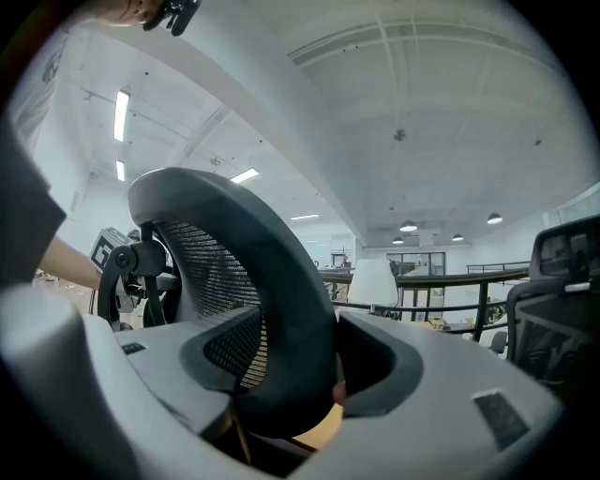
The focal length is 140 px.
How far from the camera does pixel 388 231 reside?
15.397 feet

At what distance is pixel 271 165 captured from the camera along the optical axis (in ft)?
9.878

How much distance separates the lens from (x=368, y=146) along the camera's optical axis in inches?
84.86

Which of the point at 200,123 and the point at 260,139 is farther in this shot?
the point at 260,139

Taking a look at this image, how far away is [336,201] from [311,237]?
2801 mm

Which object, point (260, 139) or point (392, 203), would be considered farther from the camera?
point (392, 203)

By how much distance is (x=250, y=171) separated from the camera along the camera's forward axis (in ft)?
7.442

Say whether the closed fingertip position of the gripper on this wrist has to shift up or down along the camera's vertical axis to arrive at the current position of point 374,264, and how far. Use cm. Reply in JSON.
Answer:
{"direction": "down", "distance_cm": 5.1}

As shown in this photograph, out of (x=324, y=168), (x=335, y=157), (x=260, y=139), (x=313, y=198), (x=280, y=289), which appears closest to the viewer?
(x=280, y=289)

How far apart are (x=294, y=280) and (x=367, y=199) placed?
4.234 metres

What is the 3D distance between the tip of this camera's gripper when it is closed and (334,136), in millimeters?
2525

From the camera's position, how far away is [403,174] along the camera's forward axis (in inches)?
101.36

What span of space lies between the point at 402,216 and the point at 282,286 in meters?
5.448

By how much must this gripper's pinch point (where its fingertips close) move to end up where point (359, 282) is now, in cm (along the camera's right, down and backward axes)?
(24.8, 12.5, -43.1)

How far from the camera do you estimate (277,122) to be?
34.25 inches

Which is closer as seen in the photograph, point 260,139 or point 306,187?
point 260,139

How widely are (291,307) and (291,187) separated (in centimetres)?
413.8

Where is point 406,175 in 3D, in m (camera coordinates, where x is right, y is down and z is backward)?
(2.375, -1.414, -2.576)

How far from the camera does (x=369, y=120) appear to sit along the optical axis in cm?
167.2

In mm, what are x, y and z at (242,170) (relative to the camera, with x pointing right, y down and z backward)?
(-1424, -1696, -3146)

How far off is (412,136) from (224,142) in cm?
341.2

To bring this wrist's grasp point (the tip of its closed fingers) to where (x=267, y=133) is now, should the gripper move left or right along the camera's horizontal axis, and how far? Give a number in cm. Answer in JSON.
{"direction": "left", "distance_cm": 25.4}

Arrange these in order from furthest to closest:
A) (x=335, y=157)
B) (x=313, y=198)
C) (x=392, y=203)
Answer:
1. (x=313, y=198)
2. (x=392, y=203)
3. (x=335, y=157)

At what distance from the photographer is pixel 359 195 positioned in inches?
139.63

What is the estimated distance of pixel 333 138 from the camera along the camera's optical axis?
188.4cm

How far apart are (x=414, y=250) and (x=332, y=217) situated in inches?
120.40

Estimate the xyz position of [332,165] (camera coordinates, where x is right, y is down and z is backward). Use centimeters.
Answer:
(44.3, -101.4, -179.8)
